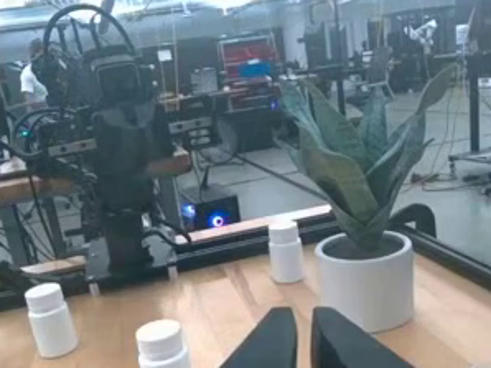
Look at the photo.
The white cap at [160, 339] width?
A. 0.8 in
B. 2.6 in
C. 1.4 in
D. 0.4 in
C.
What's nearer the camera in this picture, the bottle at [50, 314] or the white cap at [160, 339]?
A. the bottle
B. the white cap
B.
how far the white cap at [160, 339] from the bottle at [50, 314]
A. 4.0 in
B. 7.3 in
B.
